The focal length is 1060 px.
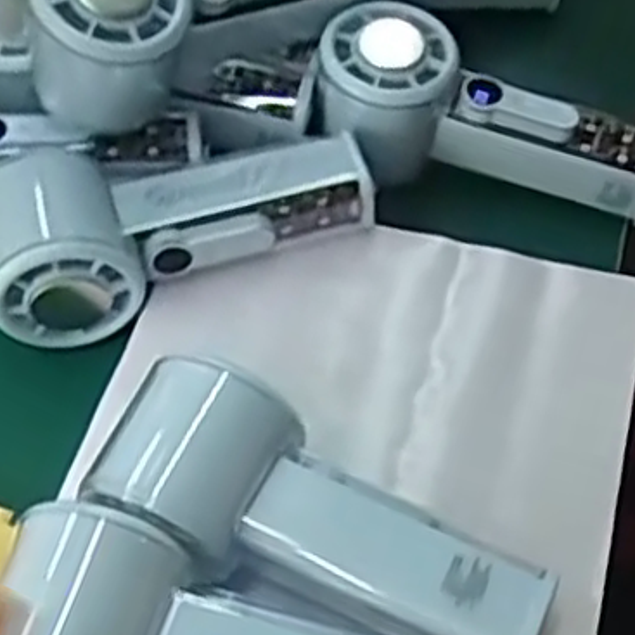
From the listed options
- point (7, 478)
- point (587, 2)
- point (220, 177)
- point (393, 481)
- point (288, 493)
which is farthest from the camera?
point (587, 2)

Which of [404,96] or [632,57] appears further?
[632,57]

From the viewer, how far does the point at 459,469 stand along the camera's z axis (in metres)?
0.395

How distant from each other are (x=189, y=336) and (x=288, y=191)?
2.76 inches

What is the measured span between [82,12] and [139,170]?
6.9 centimetres

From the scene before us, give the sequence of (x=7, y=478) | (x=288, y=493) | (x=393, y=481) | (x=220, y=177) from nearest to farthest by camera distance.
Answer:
1. (x=288, y=493)
2. (x=393, y=481)
3. (x=220, y=177)
4. (x=7, y=478)

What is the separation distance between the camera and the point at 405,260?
1.481 feet

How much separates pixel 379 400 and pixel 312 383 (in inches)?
1.06

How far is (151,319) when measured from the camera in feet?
1.422

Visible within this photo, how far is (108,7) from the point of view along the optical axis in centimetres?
40.3

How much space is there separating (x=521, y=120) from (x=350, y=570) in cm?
21.4

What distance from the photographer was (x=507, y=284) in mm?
440

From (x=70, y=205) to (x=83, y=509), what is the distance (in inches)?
5.49

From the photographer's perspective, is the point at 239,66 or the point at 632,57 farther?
the point at 632,57

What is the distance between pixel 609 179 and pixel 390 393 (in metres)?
0.139

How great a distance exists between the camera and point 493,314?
1.422 ft

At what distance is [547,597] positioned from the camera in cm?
33.3

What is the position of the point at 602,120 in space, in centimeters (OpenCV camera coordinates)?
(12.1, -8.3, 45.3)

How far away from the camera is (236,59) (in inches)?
18.89

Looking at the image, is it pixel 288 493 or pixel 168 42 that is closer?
pixel 288 493

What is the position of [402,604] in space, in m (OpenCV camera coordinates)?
(0.027, 0.092, 0.333)

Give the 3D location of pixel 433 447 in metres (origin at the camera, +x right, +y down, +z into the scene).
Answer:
(0.044, 0.049, 0.400)

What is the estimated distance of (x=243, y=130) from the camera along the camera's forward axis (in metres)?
0.471
